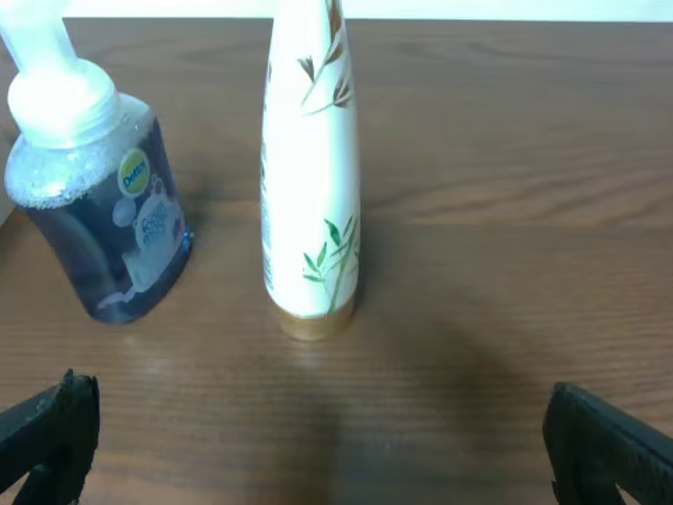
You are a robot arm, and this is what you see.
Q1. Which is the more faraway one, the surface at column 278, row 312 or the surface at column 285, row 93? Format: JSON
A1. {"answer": "surface at column 278, row 312"}

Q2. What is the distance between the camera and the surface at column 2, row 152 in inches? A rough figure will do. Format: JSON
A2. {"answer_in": 12}

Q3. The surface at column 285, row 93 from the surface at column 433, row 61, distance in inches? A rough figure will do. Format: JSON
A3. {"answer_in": 14}

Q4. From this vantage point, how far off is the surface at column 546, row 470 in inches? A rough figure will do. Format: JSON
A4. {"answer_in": 8}

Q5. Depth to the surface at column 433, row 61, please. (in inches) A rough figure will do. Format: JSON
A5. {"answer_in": 18}

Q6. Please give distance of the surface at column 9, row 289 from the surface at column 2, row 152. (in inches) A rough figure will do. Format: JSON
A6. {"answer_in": 4}

